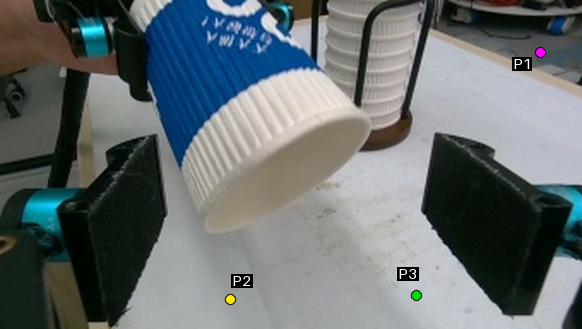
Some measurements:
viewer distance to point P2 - 224 mm
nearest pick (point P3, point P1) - point P3
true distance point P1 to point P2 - 2850 mm
